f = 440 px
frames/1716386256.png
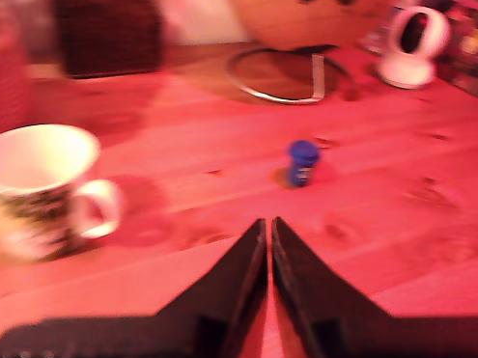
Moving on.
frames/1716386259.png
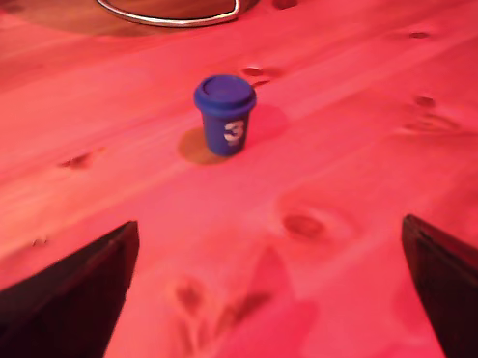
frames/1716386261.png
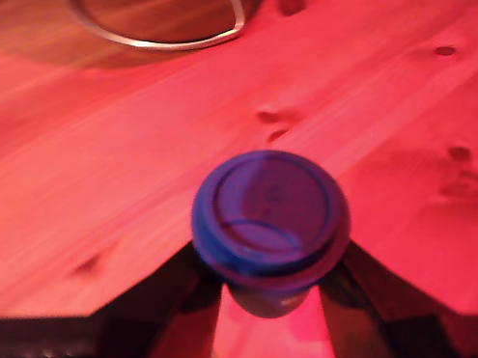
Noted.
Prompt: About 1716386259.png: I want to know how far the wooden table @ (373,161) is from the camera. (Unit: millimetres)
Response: 264

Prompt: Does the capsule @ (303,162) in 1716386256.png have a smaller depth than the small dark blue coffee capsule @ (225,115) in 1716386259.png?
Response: nope

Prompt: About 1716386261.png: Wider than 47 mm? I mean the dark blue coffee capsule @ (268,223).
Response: nope

